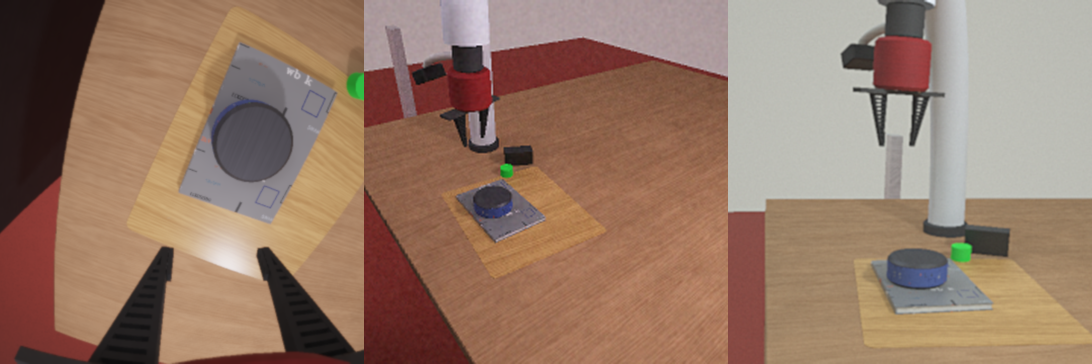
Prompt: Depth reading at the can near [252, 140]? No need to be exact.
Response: About 26 cm

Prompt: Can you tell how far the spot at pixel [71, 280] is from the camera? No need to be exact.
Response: About 41 cm

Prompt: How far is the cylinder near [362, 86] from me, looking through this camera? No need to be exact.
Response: About 24 cm

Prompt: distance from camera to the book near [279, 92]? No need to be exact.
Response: About 27 cm

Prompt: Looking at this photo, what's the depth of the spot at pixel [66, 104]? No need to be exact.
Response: About 89 cm

